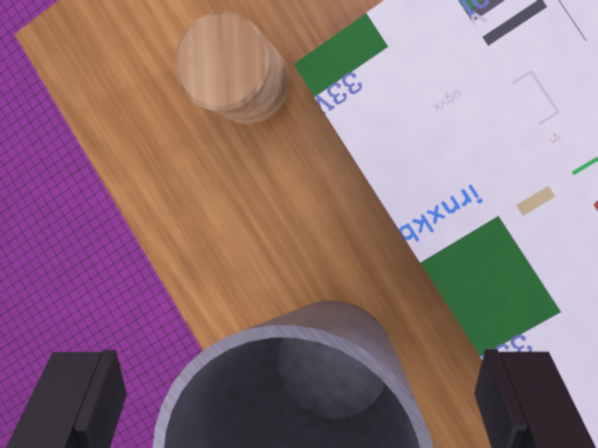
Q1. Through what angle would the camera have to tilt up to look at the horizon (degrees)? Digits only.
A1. 79

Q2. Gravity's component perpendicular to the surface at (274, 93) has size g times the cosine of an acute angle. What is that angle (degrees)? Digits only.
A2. 90

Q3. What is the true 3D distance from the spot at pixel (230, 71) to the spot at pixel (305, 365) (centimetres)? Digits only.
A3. 11.6

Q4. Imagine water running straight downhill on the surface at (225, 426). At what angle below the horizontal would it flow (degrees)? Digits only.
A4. 83

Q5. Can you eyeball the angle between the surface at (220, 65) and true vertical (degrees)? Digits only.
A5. 90

